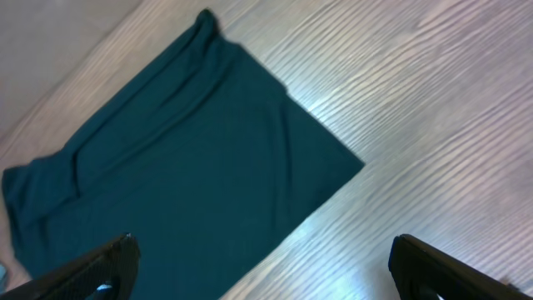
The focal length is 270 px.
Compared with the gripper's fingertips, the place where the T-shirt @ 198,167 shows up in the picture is higher.
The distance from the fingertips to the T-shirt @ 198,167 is 0.400 m.
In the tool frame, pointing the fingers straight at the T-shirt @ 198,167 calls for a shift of 0.118 m left and 0.156 m down.
